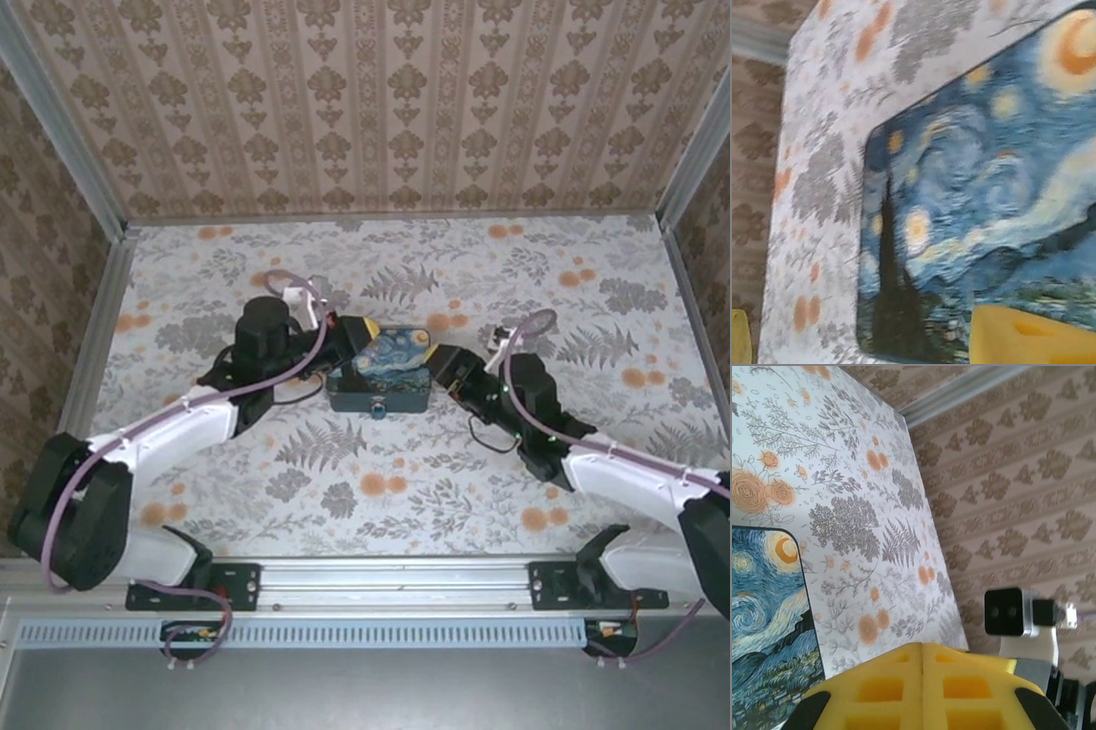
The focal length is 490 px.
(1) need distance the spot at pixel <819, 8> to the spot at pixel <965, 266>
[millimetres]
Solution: 567
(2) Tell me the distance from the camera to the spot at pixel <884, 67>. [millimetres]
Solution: 466
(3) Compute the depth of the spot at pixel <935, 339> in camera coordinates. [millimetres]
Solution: 213
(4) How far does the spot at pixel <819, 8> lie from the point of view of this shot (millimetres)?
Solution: 672
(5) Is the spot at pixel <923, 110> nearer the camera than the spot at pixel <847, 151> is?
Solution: yes
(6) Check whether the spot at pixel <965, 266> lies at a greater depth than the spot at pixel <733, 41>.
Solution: no
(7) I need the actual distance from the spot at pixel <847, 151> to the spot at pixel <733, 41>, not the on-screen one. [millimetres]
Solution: 432
